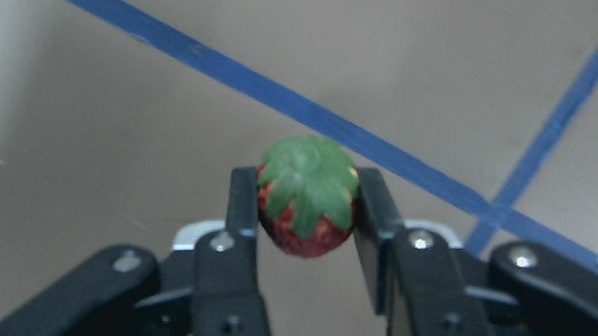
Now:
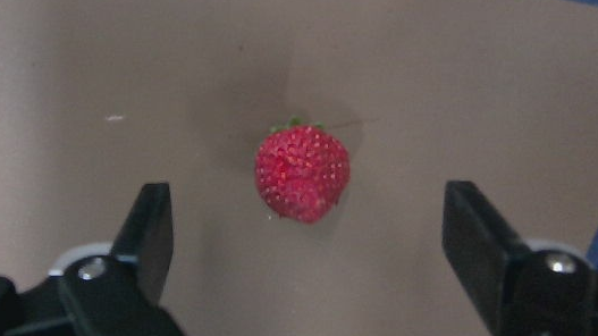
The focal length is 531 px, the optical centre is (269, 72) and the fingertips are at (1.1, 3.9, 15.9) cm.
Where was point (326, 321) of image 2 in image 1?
out of view
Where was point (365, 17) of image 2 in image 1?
[231, 137]
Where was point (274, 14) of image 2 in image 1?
[156, 111]
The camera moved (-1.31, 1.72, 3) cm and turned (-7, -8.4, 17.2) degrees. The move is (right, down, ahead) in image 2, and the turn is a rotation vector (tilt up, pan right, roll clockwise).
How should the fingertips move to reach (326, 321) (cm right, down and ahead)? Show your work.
Match in image 1: out of view, so can't triangulate
Depth ≈ 21.9 cm
Right of the camera = (x - centre x) * depth / focal length = (326 - 269) * 21.9 / 531 = 2.4 cm
Down from the camera = (y - centre y) * depth / focal length = (321 - 72) * 21.9 / 531 = 10.3 cm
Offset = (right, down, depth) - fingertips = (2.4, 10.3, 21.9) - (1.1, 3.9, 15.9) = (1.3, 6.4, 6.0) cm
Would closing now pinch that exact spot? no
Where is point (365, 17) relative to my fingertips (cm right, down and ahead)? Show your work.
Match in image 1: (231, 137)
Lens distortion: small
Corrected for the turn = (231, 137) rotated by (7, 8.4, -17.2) degrees = (319, 69)
Parallax in y = 69 - 17 = 52 px
Pixels from centre = 69 - 72 = -3 px
Depth = (focal length * move down - pixels from centre * move ahead) / parallax = (531 * 1.72 - (-3) * 3) / 52 = (913.32 - (-9)) / 52 = 922.32 / 52 = 17.7 cm
Right of the camera = (x - centre x) * depth / focal length = (365 - 269) * 17.7 / 531 = 3.2 cm
Down from the camera = (y - centre y) * depth / focal length = (17 - 72) * 17.7 / 531 = -1.8 cm
Offset = (right, down, depth) - fingertips = (3.2, -1.8, 17.7) - (1.1, 3.9, 15.9) = (2.1, -5.7, 1.8) cm
Would closing now pinch that exact spot? no
